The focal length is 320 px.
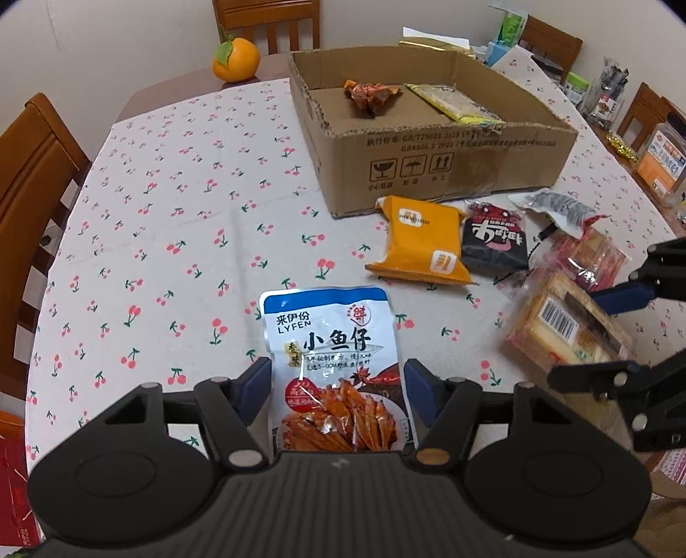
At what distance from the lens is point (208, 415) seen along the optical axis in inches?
2.91

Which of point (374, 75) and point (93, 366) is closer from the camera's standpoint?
point (93, 366)

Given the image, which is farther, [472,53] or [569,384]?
[472,53]

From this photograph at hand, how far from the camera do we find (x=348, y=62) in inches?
13.61

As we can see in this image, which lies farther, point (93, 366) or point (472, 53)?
point (472, 53)

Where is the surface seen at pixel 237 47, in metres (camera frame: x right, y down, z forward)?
(-0.159, -0.376, 0.374)

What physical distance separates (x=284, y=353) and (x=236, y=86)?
455 millimetres

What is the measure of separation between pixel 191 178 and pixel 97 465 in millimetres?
295

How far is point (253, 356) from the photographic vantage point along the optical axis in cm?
18.8

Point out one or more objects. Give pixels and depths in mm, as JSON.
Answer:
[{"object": "orange pack", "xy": [422, 245], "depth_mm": 198}, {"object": "fish pouch", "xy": [335, 365], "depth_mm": 151}, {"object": "box", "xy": [450, 172], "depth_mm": 233}]

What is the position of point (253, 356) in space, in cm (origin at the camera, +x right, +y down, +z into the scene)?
(-5.3, 4.2, 18.8)

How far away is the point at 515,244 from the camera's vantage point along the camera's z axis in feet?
0.686

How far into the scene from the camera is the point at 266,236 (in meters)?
0.239

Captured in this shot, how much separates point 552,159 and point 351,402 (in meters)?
0.288

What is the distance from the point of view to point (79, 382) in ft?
0.554

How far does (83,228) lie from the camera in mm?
251

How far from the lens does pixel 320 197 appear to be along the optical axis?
0.263 metres

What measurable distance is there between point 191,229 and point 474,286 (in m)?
0.229
